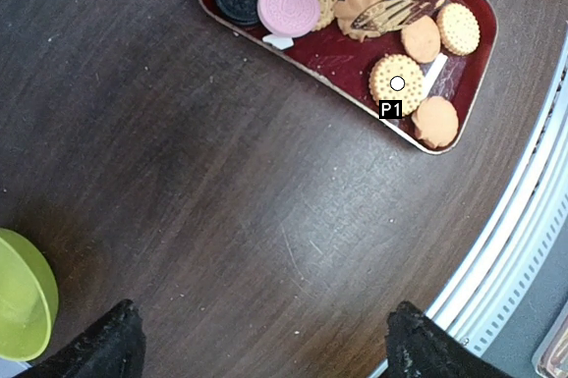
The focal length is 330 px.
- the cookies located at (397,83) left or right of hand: right
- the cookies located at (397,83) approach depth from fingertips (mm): 175
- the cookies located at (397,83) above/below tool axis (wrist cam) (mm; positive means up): 38
